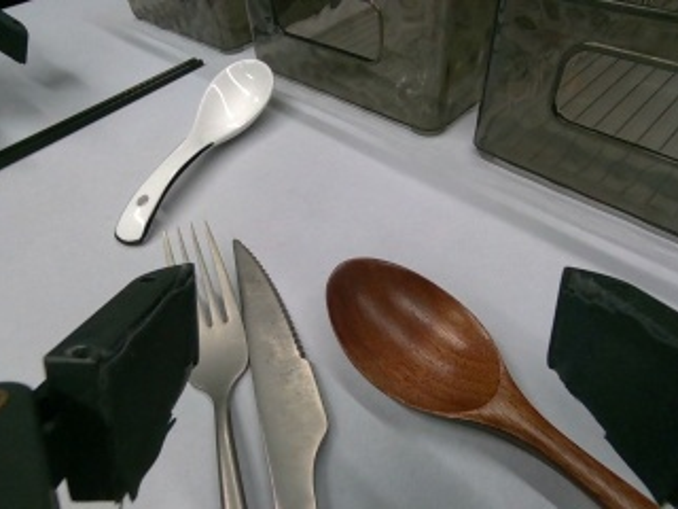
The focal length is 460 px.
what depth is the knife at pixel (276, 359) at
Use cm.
Roughly 15.9 cm from the viewpoint.
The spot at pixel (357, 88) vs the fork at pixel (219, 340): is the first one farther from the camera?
yes
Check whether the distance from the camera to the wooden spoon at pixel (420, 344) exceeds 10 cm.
yes
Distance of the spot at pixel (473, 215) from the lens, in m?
0.201 m.
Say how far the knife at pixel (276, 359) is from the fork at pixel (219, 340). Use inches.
My estimate is 0.9 in.
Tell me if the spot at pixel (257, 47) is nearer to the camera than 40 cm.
yes
